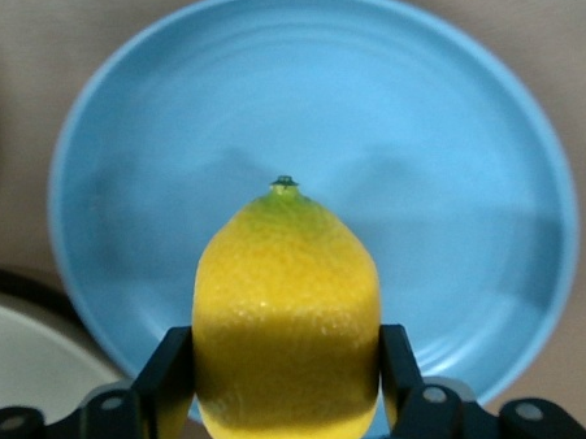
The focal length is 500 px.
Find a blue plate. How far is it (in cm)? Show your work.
Pixel: (341, 88)
Edge pixels: (52, 166), (575, 207)
Span in the image = √((575 - 52)² + (207 - 166)²) = 525 px
Real span ≈ 19.2 cm
Depth = focal length · real span / span in the image = 500 · 19.2 / 525 = 18.3 cm
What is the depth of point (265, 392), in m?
0.134
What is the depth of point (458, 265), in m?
0.198
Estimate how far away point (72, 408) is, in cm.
24.7
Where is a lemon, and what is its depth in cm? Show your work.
Pixel: (286, 299)
Edge pixels: (192, 323), (378, 323)
Span in the image = 378 - 192 = 186 px
Real span ≈ 5.4 cm
Depth = focal length · real span / span in the image = 500 · 5.4 / 186 = 14.5 cm
